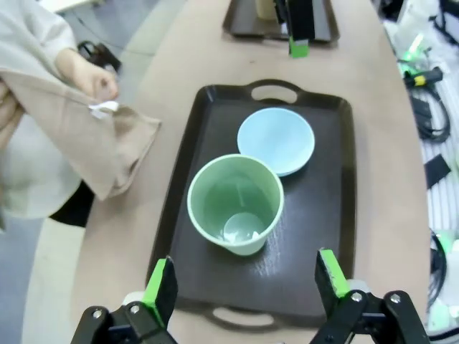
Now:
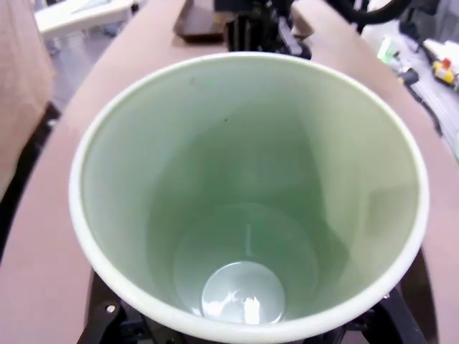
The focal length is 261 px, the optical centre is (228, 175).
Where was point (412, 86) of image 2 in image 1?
[436, 83]
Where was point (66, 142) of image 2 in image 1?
[141, 122]
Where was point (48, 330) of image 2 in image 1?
[130, 246]
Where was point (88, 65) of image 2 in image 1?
[141, 13]
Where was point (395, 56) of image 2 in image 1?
[426, 52]
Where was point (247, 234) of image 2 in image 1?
[248, 202]
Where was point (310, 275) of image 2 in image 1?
hidden
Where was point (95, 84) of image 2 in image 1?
[159, 72]
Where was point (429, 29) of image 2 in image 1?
out of view
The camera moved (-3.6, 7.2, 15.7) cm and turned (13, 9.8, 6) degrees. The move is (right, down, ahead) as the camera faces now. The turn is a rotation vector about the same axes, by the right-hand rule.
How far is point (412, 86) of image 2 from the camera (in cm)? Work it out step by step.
Same point in image 1: (436, 83)
Lens distortion: too large to triangulate
Estimated depth ≈ 66.5 cm
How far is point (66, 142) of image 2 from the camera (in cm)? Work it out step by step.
Same point in image 1: (141, 122)
Lens distortion: too large to triangulate
Estimated depth ≈ 31.2 cm
